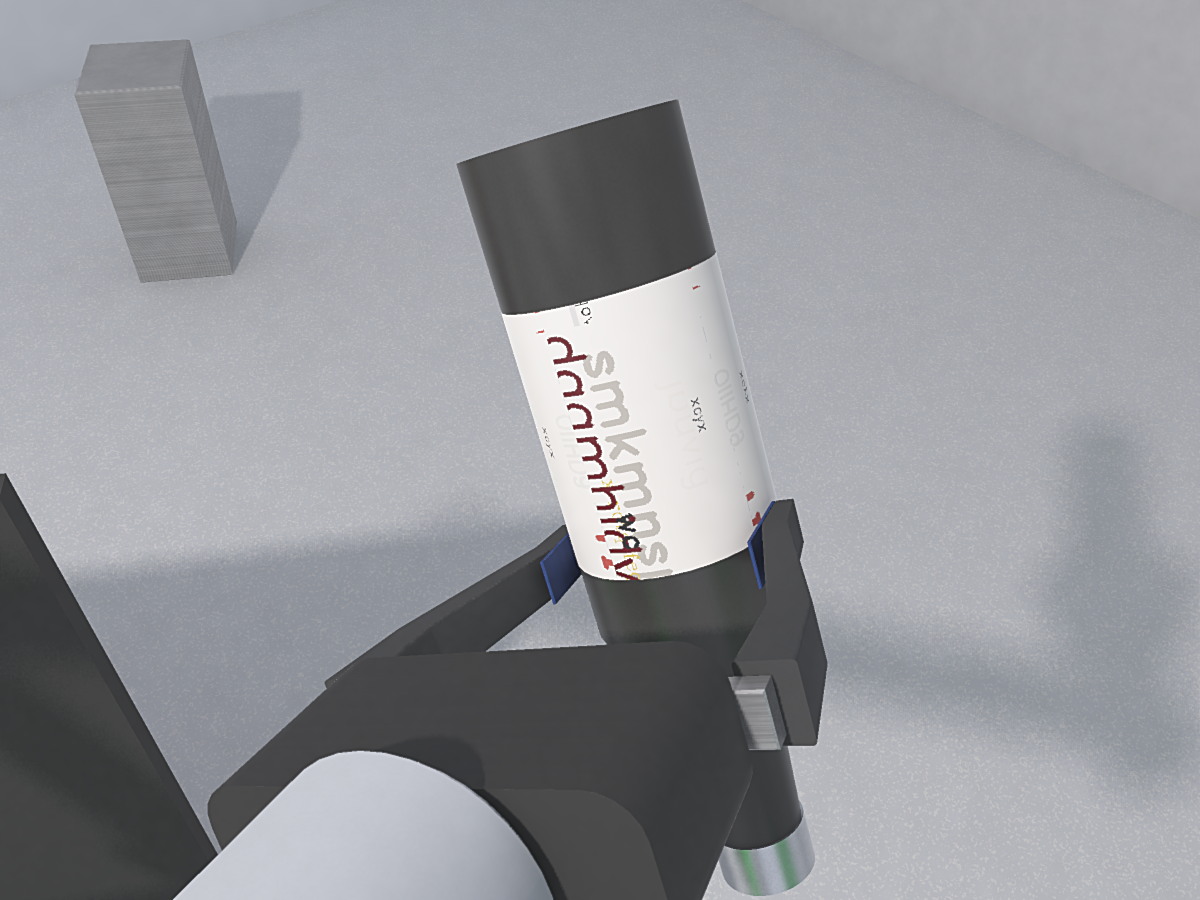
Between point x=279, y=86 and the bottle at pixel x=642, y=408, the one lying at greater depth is point x=279, y=86.
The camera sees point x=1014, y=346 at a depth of 84.6 inches.
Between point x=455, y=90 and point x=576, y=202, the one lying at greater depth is point x=455, y=90.
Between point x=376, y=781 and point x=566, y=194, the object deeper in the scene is point x=566, y=194.
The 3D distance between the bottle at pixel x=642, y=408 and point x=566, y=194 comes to 2.2 inches.
